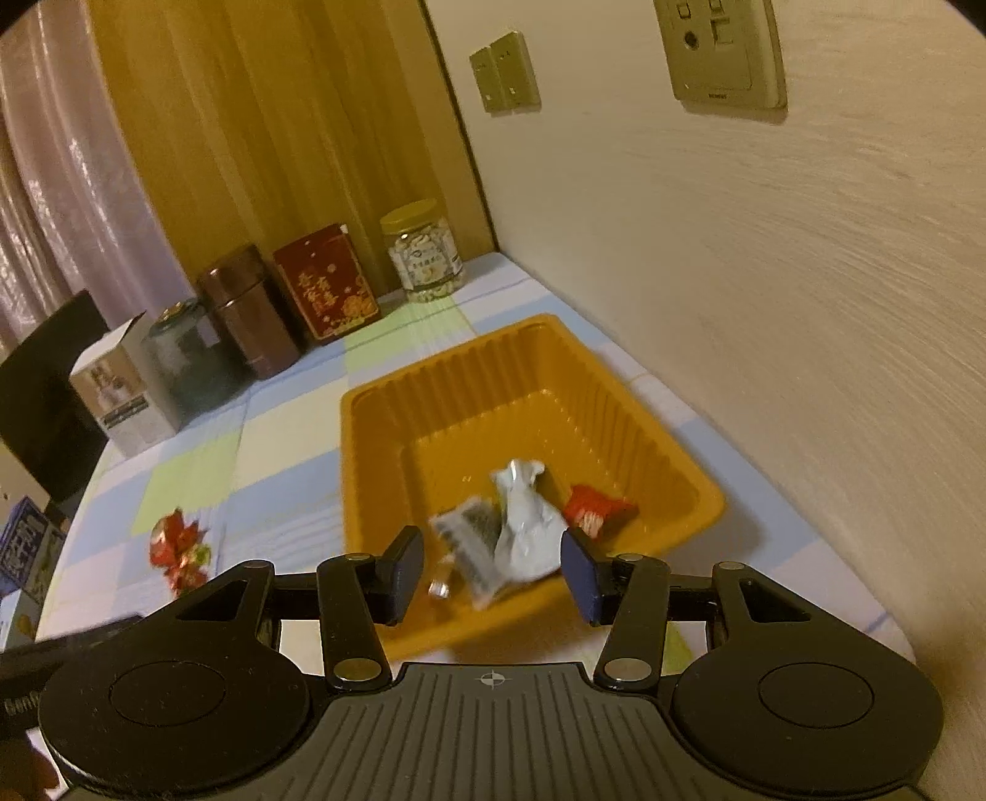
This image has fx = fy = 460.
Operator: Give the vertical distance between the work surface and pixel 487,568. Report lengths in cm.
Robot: ~2.5 cm
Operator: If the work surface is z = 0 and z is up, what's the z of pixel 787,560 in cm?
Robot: ~0.0 cm
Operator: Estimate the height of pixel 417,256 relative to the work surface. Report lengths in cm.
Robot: ~7.7 cm
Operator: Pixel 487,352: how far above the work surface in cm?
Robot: ~5.4 cm
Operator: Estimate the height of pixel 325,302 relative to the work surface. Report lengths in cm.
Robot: ~6.7 cm
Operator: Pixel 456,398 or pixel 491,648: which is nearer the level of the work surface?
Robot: pixel 491,648
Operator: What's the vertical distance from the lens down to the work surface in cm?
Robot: ~27.0 cm
